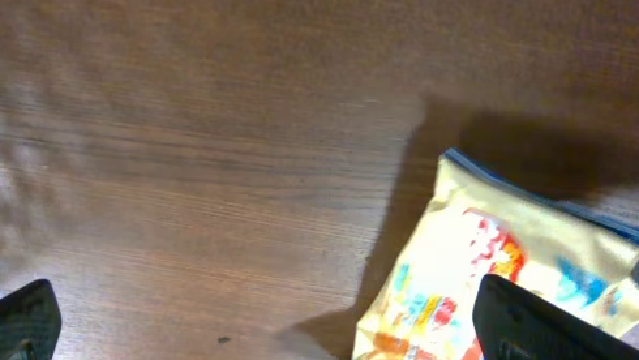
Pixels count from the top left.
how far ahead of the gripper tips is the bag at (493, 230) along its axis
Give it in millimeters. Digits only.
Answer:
99
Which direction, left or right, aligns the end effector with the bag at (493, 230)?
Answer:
right
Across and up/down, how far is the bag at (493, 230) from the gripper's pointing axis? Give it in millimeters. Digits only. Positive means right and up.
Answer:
[111, -54]
